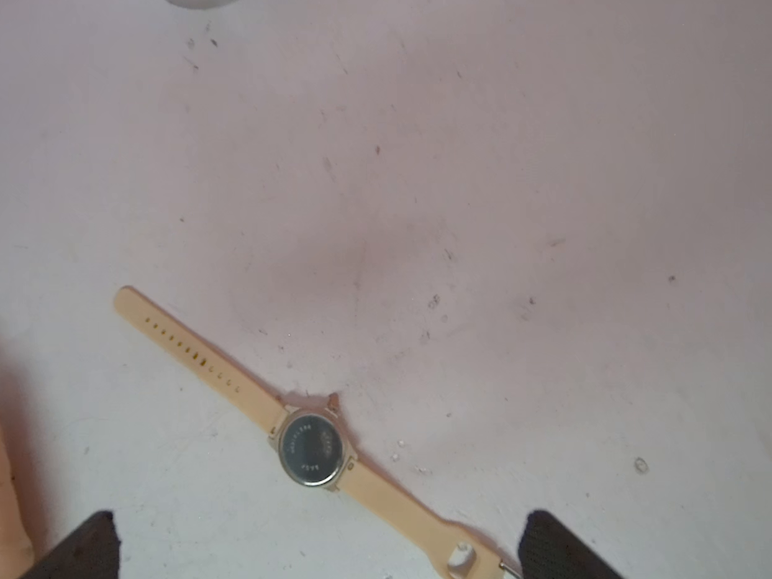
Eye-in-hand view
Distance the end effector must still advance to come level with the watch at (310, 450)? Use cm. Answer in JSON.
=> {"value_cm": 7.5}
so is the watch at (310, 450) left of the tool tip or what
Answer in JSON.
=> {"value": true}
